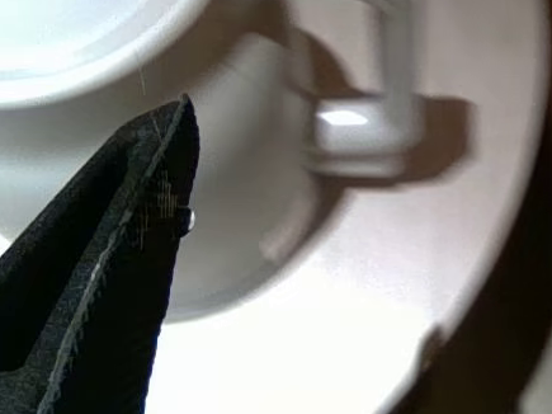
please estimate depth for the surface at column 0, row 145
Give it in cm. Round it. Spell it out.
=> twenty-five centimetres
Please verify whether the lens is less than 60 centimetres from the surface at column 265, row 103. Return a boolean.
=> true
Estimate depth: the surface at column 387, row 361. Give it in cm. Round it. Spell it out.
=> thirty-six centimetres
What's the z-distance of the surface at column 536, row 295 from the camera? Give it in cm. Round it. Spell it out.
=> sixty-five centimetres
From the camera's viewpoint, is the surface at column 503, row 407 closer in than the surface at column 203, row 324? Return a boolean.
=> false
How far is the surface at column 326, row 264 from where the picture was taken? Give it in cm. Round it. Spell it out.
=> thirty-nine centimetres
